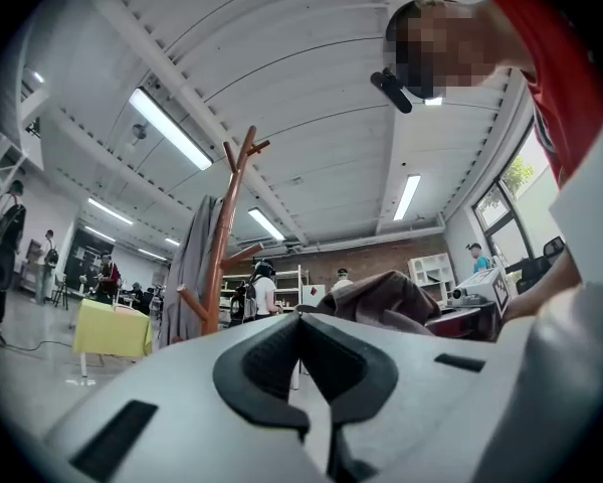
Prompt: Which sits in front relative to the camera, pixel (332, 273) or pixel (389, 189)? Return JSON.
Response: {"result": "pixel (389, 189)"}

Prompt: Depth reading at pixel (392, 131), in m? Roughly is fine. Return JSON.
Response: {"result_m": 1.4}

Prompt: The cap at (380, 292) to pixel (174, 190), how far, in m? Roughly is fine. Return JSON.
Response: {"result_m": 3.4}

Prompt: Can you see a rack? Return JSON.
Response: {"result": true}

